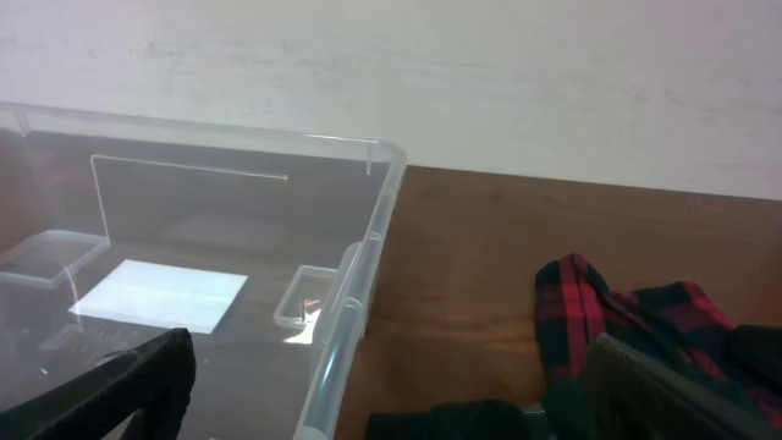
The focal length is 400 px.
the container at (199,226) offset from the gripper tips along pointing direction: 27.7 cm
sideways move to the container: left by 18.6 cm
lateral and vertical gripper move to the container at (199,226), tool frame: left by 18.6 cm / down by 9.7 cm
